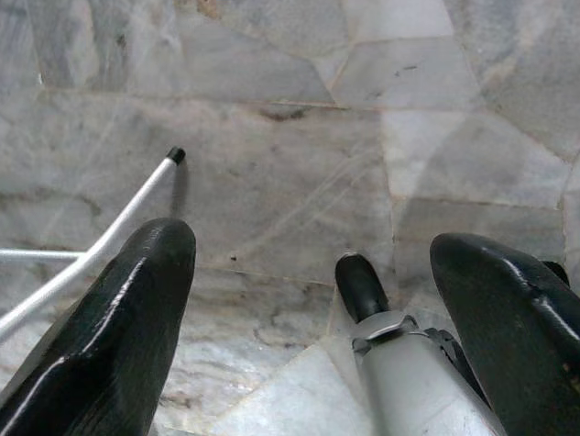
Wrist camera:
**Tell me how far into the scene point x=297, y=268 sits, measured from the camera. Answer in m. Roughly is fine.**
0.66 m.

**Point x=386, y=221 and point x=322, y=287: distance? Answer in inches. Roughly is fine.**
6 in.

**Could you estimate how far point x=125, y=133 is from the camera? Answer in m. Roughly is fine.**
0.73 m.

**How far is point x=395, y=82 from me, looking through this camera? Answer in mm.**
647 mm.

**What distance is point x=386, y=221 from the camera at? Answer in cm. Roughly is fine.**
64 cm.

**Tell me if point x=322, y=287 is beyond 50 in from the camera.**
No.

